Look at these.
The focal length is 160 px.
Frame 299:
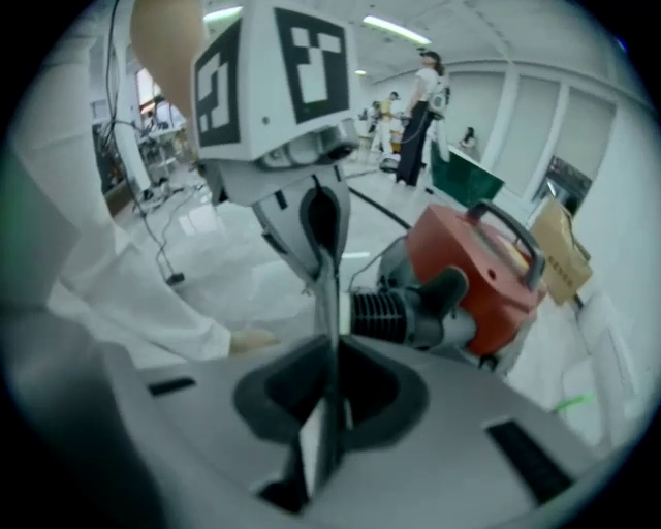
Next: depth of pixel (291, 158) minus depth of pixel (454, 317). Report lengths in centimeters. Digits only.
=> -4.2
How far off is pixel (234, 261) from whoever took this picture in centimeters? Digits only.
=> 62.5
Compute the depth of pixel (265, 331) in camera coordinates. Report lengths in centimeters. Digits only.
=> 41.4
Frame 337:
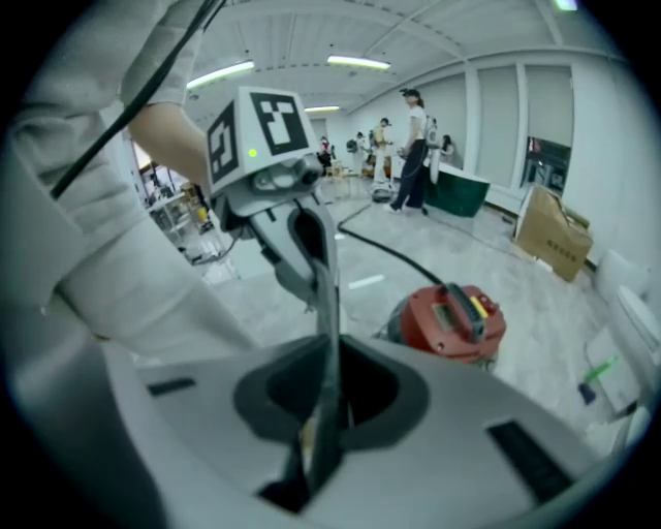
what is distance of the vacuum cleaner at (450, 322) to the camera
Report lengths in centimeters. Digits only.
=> 26.2
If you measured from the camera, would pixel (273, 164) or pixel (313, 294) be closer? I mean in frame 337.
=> pixel (273, 164)
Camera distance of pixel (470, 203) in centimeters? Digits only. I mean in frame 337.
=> 154.8
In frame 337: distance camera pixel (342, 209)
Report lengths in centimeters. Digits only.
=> 225.5
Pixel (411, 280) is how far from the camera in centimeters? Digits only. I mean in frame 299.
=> 18.4
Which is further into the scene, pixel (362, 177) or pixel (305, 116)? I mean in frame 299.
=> pixel (362, 177)
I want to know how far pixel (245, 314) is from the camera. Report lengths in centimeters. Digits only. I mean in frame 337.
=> 85.5
